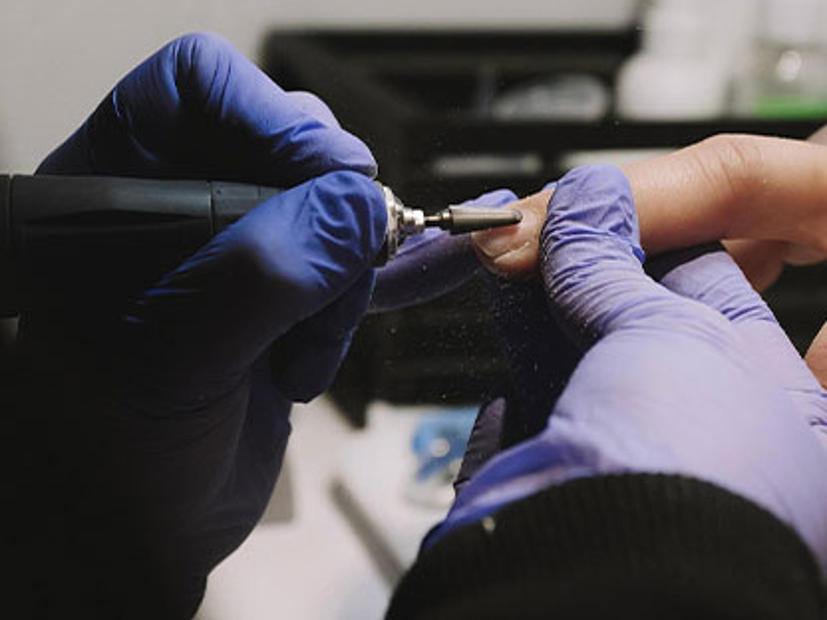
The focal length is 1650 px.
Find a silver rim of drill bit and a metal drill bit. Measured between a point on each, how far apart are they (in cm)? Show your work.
Silver rim of drill bit: pixel (398, 223), depth: about 37.8 cm
Metal drill bit: pixel (440, 219), depth: about 38.2 cm
Difference in the image plane: about 0.9 cm
Depth difference = 38.2 - 37.8 = 0.4 cm
Total distance = sqrt(difference in the image plane^2 + depth difference^2) = sqrt(0.9^2 + 0.4^2) = 1.0 cm
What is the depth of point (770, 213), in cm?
43.1
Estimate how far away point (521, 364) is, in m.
0.40
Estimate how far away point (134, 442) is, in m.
0.38
